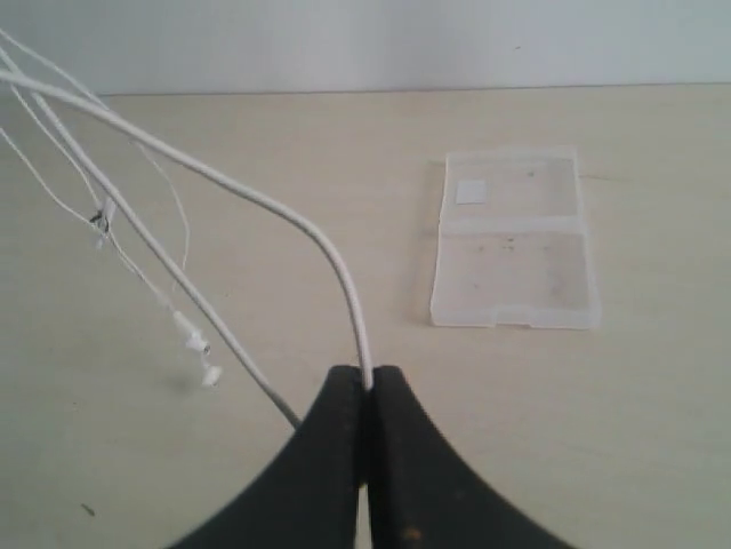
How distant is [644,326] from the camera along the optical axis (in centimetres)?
36.9

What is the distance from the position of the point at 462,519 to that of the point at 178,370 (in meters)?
0.388

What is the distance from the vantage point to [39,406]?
0.424 meters

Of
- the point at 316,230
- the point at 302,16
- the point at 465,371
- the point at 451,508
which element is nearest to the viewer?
the point at 451,508

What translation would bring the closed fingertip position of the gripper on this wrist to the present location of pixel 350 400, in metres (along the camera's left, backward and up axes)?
(0.002, 0.021, 0.006)

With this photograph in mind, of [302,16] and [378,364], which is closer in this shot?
[378,364]

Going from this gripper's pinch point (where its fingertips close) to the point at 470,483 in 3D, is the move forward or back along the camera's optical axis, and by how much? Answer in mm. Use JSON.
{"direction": "back", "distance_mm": 44}

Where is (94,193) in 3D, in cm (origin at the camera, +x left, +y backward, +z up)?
(28.0, -58.9, 6.1)

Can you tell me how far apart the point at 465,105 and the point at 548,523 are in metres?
0.404

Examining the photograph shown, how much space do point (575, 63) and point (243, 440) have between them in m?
0.458

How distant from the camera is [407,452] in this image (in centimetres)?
8.3

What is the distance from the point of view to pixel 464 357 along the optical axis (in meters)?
0.380

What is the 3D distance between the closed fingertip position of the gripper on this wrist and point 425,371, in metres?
0.266

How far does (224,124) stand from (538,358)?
0.447 m

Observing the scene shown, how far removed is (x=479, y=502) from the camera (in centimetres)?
7.1

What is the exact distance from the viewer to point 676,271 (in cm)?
39.3

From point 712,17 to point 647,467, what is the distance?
392 millimetres

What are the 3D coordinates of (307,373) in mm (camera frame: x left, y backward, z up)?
(39, -396, -85)

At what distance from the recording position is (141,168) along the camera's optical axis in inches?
24.32

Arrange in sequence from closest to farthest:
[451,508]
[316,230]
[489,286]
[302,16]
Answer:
[451,508]
[489,286]
[316,230]
[302,16]

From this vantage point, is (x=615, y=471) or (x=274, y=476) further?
(x=615, y=471)

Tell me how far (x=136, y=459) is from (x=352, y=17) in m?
0.455

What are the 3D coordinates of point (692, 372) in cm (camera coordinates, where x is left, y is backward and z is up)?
(-19.8, -34.2, -7.2)

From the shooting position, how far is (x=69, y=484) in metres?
0.374

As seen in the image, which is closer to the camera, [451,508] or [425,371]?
[451,508]

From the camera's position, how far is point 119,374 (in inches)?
16.89

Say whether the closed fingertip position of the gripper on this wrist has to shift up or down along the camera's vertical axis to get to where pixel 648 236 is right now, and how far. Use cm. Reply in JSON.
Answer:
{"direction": "up", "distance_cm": 4.4}
